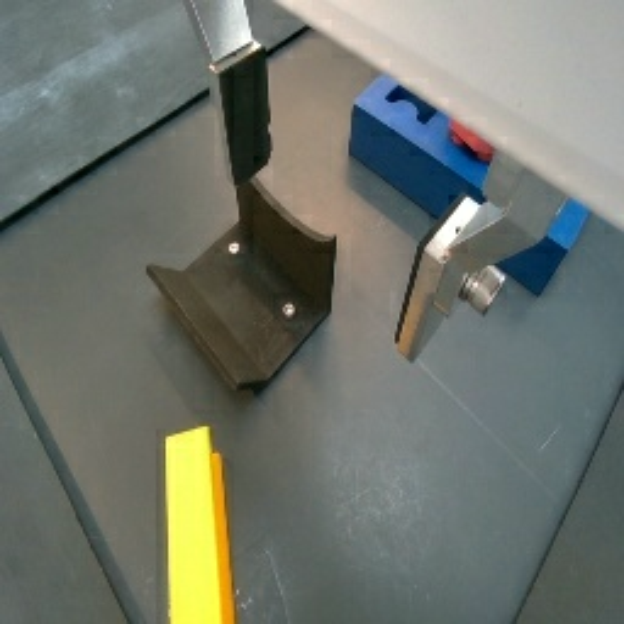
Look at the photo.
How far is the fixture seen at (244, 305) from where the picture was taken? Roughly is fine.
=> 34 cm
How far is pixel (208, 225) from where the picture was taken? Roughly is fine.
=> 39 cm
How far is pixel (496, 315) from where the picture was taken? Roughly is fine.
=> 34 cm
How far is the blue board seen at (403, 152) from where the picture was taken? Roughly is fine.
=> 38 cm
